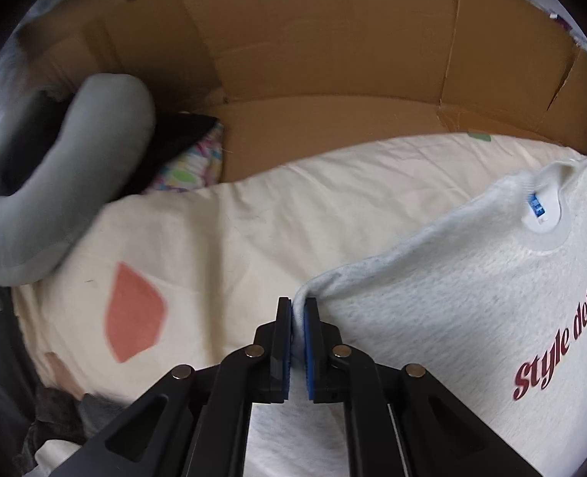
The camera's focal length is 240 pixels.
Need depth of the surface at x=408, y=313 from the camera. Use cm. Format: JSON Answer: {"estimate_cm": 12.4}
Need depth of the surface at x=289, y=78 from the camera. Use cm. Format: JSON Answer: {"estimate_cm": 24.2}
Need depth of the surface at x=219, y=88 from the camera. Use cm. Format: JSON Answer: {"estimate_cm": 25.3}
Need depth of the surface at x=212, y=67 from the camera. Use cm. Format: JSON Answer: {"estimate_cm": 22.0}
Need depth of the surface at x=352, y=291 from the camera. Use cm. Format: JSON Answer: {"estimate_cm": 12.7}
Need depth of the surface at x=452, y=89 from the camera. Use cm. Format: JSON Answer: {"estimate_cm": 19.8}
